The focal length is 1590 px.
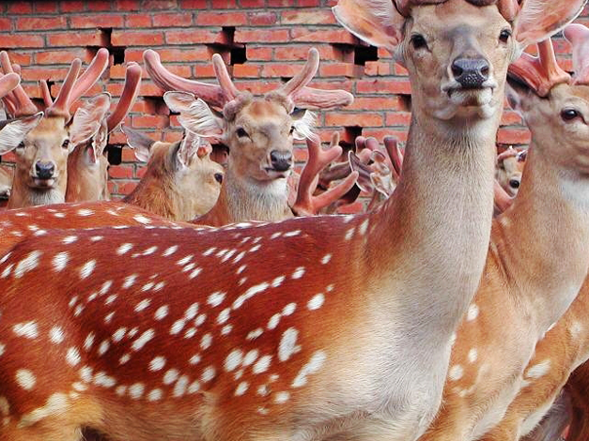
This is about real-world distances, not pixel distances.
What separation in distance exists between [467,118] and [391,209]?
13.5 inches

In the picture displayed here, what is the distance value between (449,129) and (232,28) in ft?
16.6

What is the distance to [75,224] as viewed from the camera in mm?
5871

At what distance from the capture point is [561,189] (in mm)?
5706

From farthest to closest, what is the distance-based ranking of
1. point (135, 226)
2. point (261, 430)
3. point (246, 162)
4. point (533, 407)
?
point (246, 162), point (533, 407), point (135, 226), point (261, 430)

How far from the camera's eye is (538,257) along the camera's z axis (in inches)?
218

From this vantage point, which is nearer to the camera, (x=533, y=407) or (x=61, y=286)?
(x=61, y=286)

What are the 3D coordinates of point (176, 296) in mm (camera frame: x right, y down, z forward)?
(-329, 210, 4403)

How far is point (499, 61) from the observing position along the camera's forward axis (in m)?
4.14

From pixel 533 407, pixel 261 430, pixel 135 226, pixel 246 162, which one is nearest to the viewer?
pixel 261 430

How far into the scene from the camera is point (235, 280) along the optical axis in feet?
14.3

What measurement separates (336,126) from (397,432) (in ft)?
16.0

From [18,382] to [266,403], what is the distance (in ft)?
2.37

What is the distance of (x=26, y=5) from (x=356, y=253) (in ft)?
18.2

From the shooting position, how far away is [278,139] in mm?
7656

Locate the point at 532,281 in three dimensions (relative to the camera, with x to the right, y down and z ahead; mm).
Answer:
(813, 207, 5464)

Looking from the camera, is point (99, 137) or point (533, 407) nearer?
point (533, 407)

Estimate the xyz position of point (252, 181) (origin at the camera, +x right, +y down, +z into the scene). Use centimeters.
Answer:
(-20, -19, 765)

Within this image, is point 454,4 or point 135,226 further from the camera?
point 135,226

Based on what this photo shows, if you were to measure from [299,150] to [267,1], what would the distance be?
857 mm

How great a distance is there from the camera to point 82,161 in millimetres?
8661

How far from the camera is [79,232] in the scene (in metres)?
4.86

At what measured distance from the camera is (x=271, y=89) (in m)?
8.79
